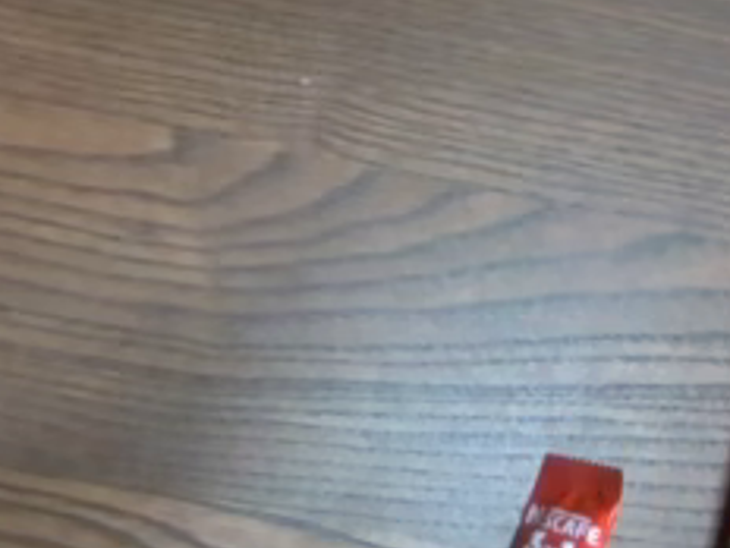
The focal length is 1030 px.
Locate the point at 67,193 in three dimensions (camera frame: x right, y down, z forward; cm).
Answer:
(-10.1, -2.7, 34.3)

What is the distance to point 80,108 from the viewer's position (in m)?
0.351

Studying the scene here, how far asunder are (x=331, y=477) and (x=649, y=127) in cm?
16.6

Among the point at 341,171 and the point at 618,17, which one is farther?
the point at 618,17

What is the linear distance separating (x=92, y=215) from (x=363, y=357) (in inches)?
4.05

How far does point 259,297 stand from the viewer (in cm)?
34.2

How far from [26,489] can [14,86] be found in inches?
5.41

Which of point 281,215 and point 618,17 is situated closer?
point 281,215

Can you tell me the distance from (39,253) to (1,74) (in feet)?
0.217

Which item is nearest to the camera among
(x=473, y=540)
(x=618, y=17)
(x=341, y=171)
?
(x=473, y=540)

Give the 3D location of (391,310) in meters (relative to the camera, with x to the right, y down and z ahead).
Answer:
(0.009, 0.012, 0.345)

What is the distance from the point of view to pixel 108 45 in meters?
0.357

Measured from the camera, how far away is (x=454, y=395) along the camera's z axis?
34.0 centimetres

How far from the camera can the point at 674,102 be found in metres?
0.371

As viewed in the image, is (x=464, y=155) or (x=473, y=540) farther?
(x=464, y=155)

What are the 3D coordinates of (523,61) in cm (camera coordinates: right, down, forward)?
(5.6, -7.6, 36.9)

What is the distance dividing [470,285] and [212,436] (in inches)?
3.93

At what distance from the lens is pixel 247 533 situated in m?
0.325

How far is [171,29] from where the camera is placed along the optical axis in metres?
0.360

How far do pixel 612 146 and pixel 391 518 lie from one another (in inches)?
5.93

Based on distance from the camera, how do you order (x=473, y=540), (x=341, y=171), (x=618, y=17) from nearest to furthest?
(x=473, y=540), (x=341, y=171), (x=618, y=17)

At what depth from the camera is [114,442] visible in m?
0.327

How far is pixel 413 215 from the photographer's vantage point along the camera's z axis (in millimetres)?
353
